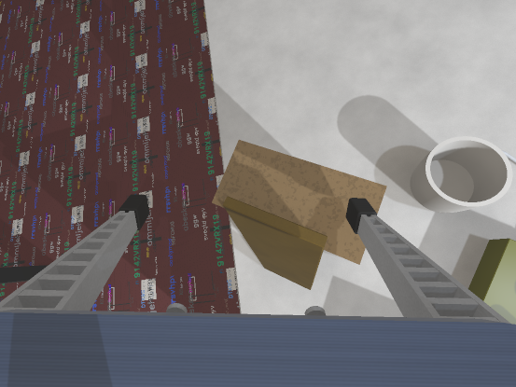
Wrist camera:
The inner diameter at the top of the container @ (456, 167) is 5.4 centimetres.
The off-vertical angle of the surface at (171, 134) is 90 deg.
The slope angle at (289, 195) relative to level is 0 deg.
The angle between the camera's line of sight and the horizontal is 73 deg.
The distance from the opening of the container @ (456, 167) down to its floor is 5.2 centimetres.
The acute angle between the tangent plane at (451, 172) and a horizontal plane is 0 deg.
